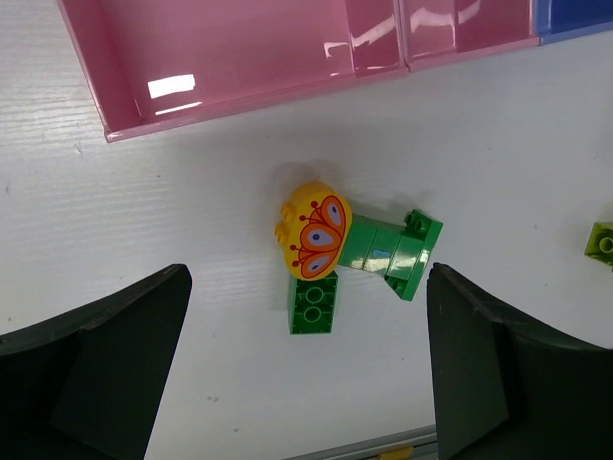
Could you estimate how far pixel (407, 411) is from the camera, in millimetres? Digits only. 369
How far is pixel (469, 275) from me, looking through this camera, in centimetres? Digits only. 33.4
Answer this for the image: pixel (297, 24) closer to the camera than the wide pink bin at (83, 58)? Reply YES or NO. NO.
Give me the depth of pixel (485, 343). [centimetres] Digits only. 8.7
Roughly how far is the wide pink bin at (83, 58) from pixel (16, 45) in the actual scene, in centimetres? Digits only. 9.0
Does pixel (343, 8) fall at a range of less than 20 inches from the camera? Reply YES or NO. YES.
